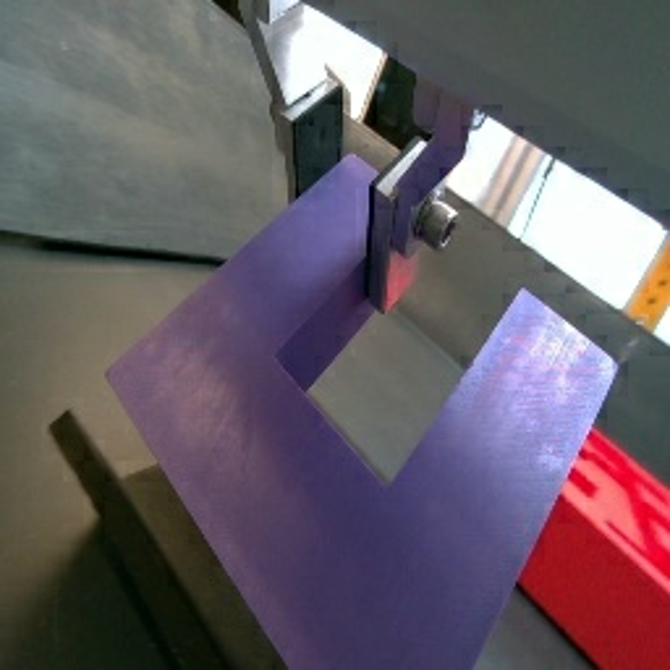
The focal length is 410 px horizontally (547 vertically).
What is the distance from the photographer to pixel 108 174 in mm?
278

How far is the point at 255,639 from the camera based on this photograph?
131 millimetres

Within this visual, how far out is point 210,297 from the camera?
116mm

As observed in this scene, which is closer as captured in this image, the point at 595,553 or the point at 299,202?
the point at 299,202

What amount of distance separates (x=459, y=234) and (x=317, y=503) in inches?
20.51

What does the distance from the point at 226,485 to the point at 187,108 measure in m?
0.329

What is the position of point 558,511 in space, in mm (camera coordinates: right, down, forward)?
(133, 76, 233)

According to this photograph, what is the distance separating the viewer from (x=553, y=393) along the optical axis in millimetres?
103

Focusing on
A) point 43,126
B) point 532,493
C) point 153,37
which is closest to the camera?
point 532,493

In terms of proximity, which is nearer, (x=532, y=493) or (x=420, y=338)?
(x=532, y=493)

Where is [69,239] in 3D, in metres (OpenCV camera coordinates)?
(-0.159, -0.044, 0.249)

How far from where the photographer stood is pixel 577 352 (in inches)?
4.30

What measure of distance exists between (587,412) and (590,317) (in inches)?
18.46

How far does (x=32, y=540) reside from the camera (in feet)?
0.416

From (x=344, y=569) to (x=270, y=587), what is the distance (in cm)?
1.5

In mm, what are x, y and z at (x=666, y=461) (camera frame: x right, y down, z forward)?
(377, 106, 450)

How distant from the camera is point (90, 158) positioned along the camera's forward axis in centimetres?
26.9

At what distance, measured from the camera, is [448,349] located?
0.549m

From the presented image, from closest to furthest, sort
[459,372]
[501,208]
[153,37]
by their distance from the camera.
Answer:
[153,37]
[459,372]
[501,208]

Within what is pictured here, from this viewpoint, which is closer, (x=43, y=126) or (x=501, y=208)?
(x=43, y=126)

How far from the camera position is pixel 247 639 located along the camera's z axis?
130 mm

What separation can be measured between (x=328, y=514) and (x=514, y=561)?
0.040m

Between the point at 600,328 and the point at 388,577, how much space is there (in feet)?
1.692
